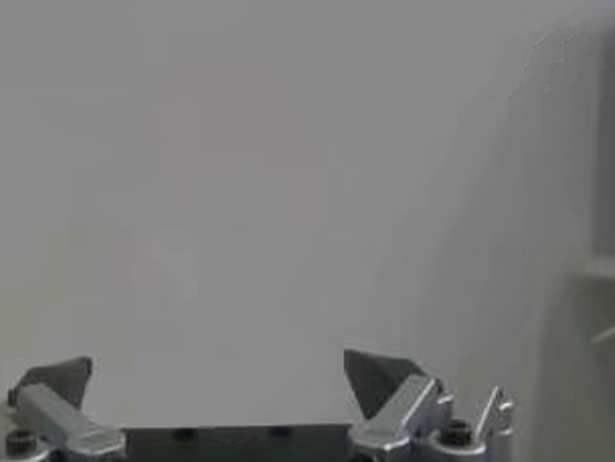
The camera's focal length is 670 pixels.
Input: depth of pixel (468, 148) relative to pixel (13, 118), how much more
Give it in cm. No need to be exact. Just the number.
Output: 12
Input: What's the z-distance of pixel (472, 458) from the camera, in cm? No need to be exact. Just the number.
Output: 15
Input: Between pixel (300, 219) and pixel (472, 458), how far is it, in cm? No need to be exact. Just the number.
Output: 46
Input: Looking at this photo, what's the depth of pixel (504, 23), in cm? No need to be exact. Just the number.
Output: 66
